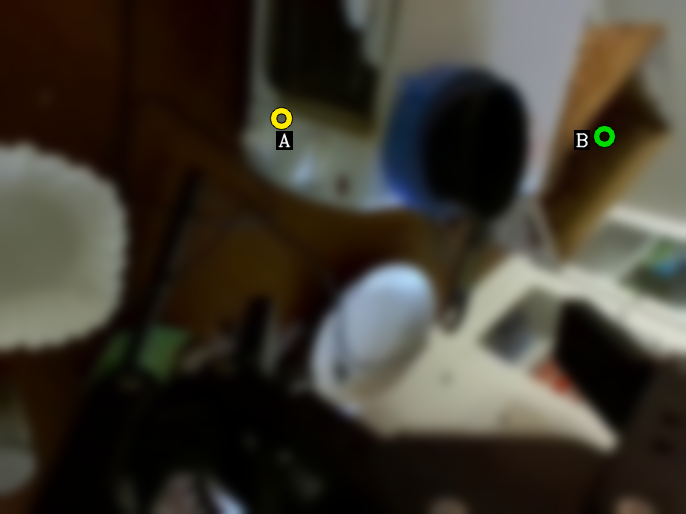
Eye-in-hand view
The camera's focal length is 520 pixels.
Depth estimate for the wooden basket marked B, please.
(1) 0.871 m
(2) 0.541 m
1
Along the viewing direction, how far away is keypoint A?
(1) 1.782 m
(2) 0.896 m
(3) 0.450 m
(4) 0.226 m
3
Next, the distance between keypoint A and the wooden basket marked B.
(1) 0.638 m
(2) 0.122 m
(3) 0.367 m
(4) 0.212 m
1
